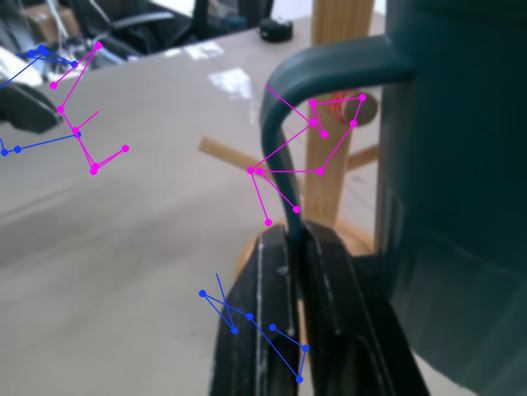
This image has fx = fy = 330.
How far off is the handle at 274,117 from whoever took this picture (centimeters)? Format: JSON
{"value_cm": 6.8}
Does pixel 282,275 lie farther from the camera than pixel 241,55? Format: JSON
{"value": false}
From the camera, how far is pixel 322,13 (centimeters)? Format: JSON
{"value_cm": 12.0}
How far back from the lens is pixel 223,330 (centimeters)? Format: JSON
{"value_cm": 6.1}
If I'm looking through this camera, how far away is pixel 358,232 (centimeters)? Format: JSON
{"value_cm": 27.9}
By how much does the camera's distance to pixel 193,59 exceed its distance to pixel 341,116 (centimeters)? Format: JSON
{"value_cm": 45.7}
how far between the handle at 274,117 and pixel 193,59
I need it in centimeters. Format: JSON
{"value_cm": 57.3}
